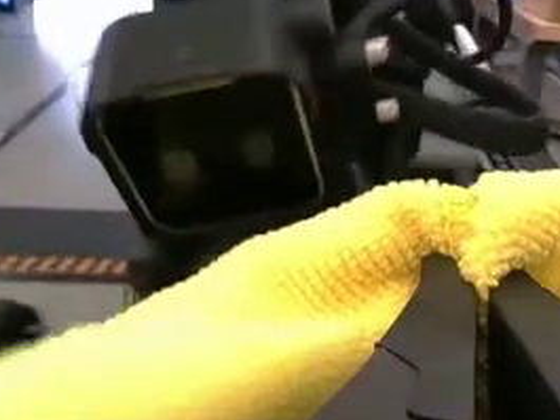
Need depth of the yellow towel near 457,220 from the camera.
Roughly 0.100m
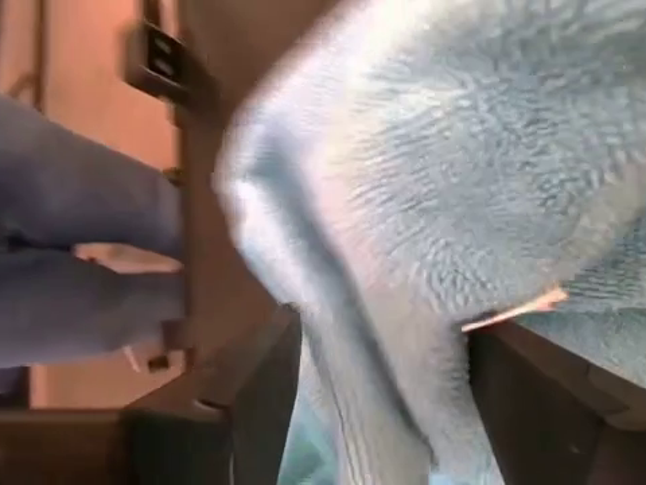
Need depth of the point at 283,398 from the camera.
Roughly 0.086m
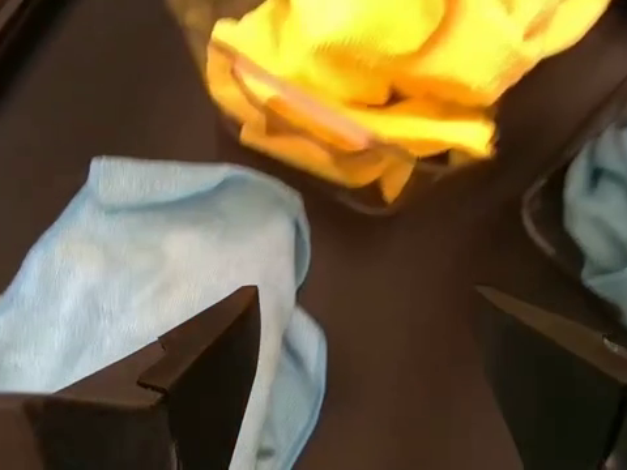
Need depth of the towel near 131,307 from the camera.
Roughly 0.243m
